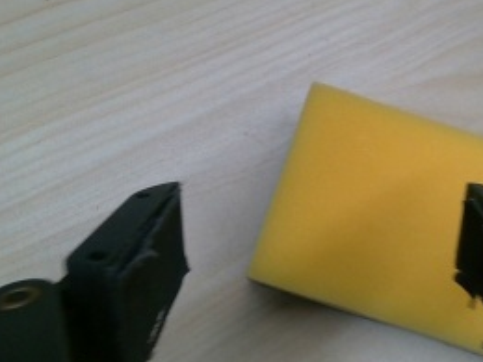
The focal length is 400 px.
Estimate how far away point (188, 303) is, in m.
0.15
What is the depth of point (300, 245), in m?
0.13
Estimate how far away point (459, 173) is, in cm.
13.7
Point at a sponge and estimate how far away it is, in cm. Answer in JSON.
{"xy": [357, 245], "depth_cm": 12.8}
